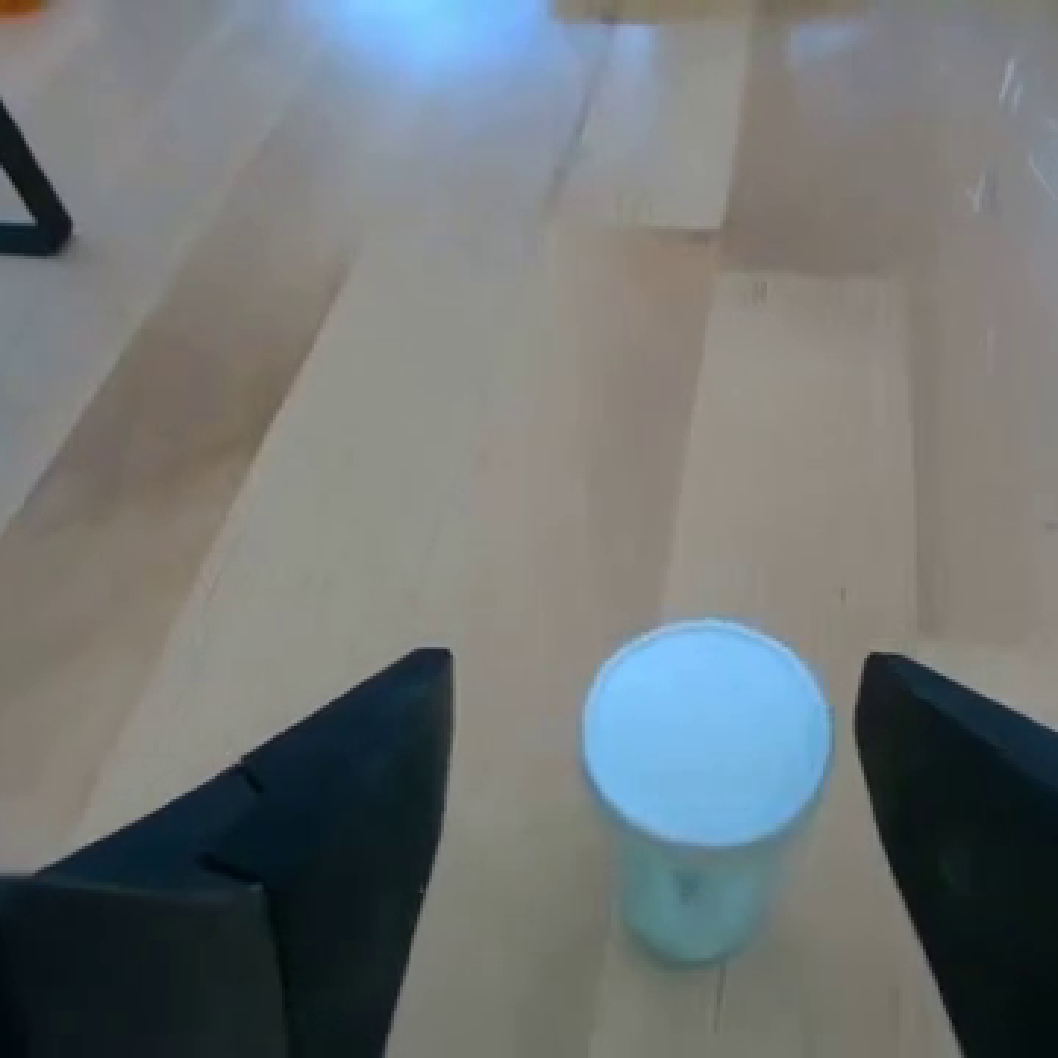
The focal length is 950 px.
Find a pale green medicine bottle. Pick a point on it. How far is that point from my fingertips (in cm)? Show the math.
Where the fingertips would meet: at (661, 703), depth ≈ 11.0 cm
Pale green medicine bottle: at (709, 780), depth ≈ 9.7 cm
Ahead = object depth − fingertip depth = 9.7 − 11.0 = -1.3 cm
Right of the fingertips ≈ 0.4 cm
Down from the fingertips ≈ 0.6 cm
Total distance = √(ahead² + right² + down²) = √((-1.3)² + 0.4² + 0.6²) = 1.5 cm
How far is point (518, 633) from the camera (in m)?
0.179
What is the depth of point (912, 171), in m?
0.256
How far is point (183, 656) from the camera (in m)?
0.180
